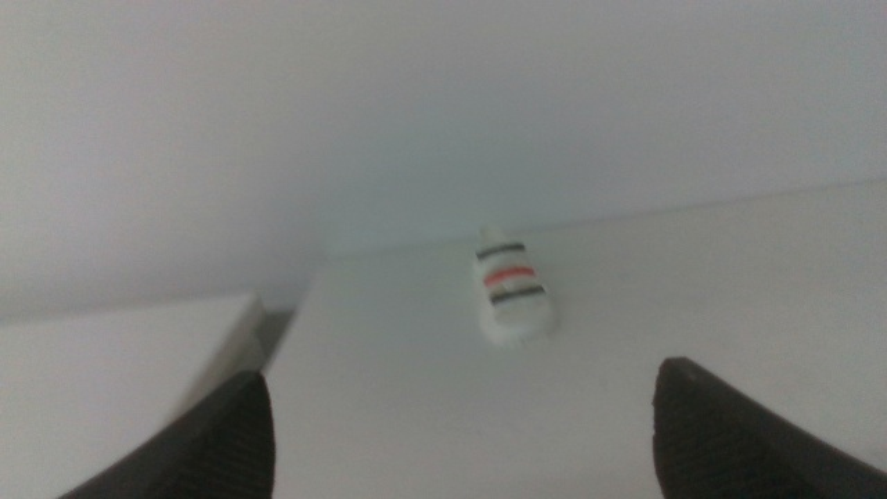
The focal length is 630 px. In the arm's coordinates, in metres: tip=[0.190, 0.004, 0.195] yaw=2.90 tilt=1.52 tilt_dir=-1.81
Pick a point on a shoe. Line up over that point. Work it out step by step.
Shoe: at (513, 289)
Going straight down, the gripper lands: below the image
Gap right in the image ≈ 0.024 m
Gap up in the image ≈ 0.319 m
Image right, in the arm's axes = (cos(yaw), sin(yaw)) = (cos(2.90), sin(2.90)) = (-0.971, 0.239)
Image up, in the arm's axes = (-sin(yaw), cos(yaw)) = (-0.239, -0.971)
Move = gap right × image right + gap up × image up = 0.024 × (-0.971, 0.239) + 0.319 × (-0.239, -0.971) = (-0.100, -0.304) m
New position = tip + move = (0.190, 0.004) + (-0.100, -0.304) = (0.090, -0.300) m
Length of the move = √((-0.100)² + (-0.304)²) = 0.320 m
Lined up to begin with (within 0.02 m)? 0.320 ≥ 0.02, so no
